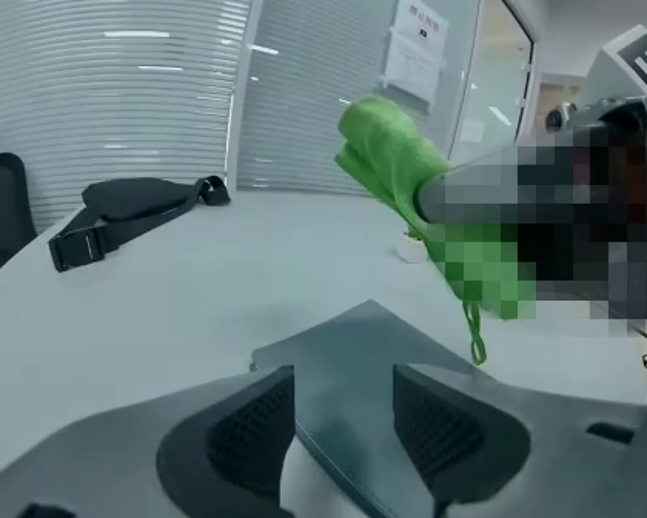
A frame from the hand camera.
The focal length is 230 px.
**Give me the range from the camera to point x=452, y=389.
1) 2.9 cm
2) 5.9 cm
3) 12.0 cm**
2

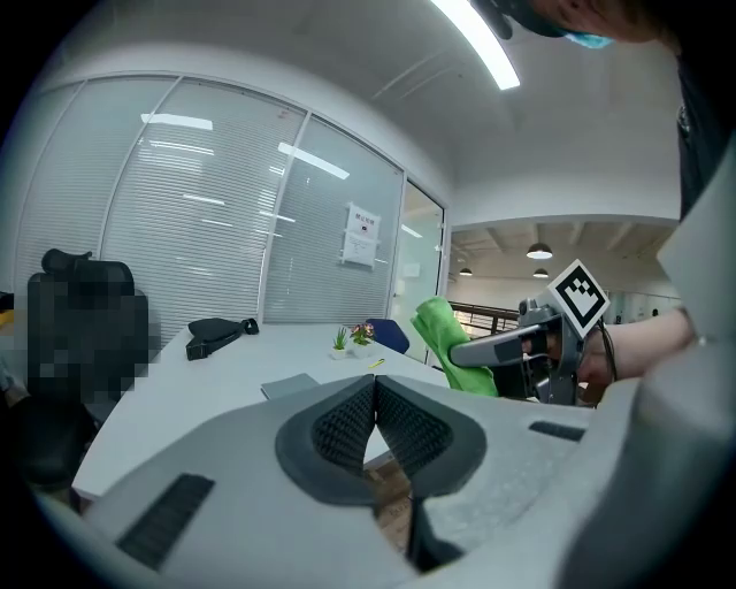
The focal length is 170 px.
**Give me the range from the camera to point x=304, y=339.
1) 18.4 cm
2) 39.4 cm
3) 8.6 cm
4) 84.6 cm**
4

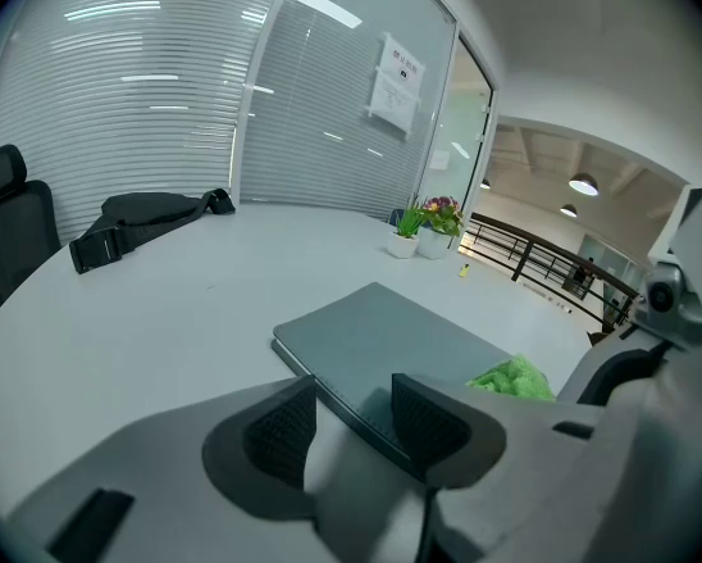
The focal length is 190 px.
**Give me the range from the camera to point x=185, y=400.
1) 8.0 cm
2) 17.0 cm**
1

